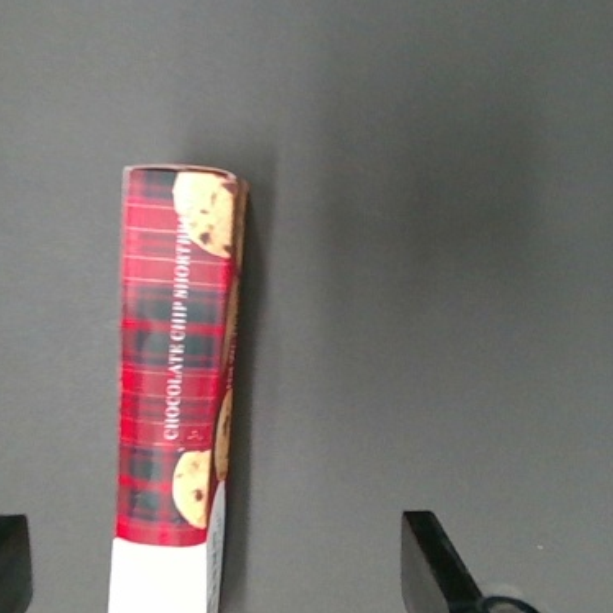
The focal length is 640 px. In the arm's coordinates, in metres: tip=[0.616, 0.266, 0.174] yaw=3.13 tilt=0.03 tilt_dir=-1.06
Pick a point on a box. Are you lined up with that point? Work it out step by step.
Box: at (174, 435)
Spot straight below the gripper: (233, 389)
Gap right in the image ≈ -0.020 m
Gap up in the image ≈ -0.005 m
Image right, in the arm's axes = (cos(yaw), sin(yaw)) = (cos(3.13), sin(3.13)) = (-1.000, 0.012)
Image up, in the arm's axes = (-sin(yaw), cos(yaw)) = (-0.012, -1.000)
Move = gap right · image right + gap up · image up = -0.020 · (-1.000, 0.012) + (-0.005) · (-0.012, -1.000) = (0.020, 0.005) m
Target = tip + move = (0.616, 0.266) + (0.020, 0.005) = (0.636, 0.271) m
Length of the move = √(0.020² + 0.005²) = 0.021 m
Lined up (within 0.02 m)? 0.021 ≥ 0.02, so no
